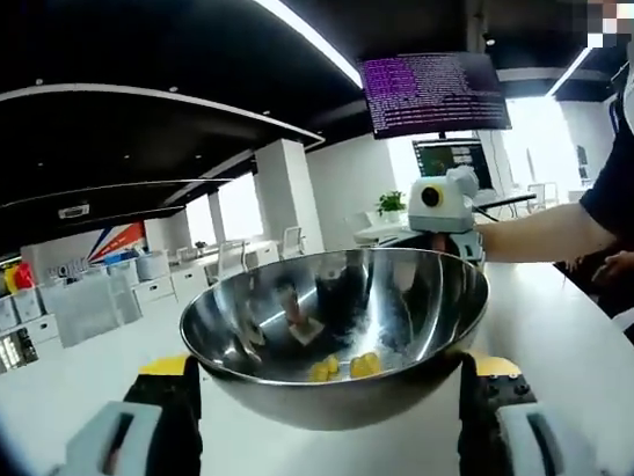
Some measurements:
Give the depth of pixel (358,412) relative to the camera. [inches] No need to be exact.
3 in.
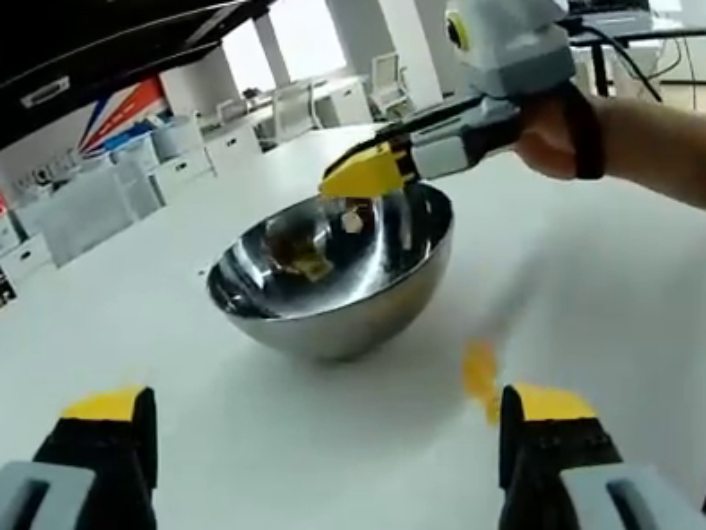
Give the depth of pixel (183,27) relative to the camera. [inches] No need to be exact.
190 in.
